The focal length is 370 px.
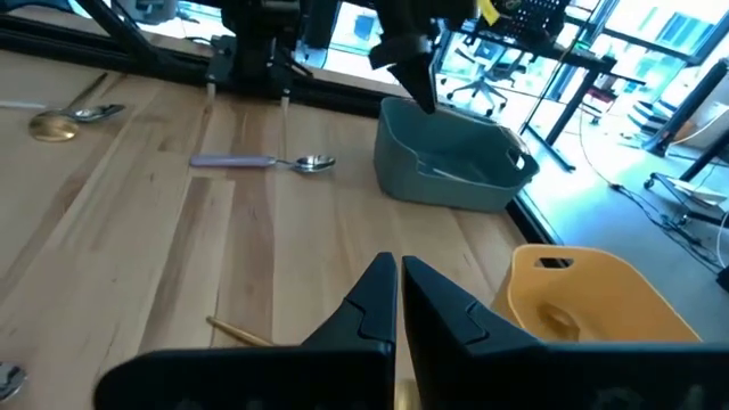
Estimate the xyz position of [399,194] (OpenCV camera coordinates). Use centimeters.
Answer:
(3.4, -1.4, 45.9)

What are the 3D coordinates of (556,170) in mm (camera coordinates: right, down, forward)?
(1424, -269, 2843)

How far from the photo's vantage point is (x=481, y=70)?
334.5cm

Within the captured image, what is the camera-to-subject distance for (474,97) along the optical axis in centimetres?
351.9

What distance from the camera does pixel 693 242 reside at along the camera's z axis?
2540 millimetres

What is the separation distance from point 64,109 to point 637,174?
3859 millimetres

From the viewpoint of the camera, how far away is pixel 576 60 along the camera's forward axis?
2.339 meters

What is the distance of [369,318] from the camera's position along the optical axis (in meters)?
0.066

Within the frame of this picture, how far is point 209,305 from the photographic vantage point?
28.7cm

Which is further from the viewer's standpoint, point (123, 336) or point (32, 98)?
point (32, 98)

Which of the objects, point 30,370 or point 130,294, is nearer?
point 30,370

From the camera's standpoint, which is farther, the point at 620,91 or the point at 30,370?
the point at 620,91

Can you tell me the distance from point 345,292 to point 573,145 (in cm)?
358.1

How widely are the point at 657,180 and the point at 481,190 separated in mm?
3456

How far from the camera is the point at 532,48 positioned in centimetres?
218.2

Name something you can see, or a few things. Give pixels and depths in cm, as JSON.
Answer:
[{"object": "teal bin", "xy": [449, 165], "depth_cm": 56.7}, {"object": "gold handle", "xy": [238, 334], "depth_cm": 27.5}]

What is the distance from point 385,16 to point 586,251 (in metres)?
0.317

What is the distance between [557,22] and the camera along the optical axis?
6.933ft
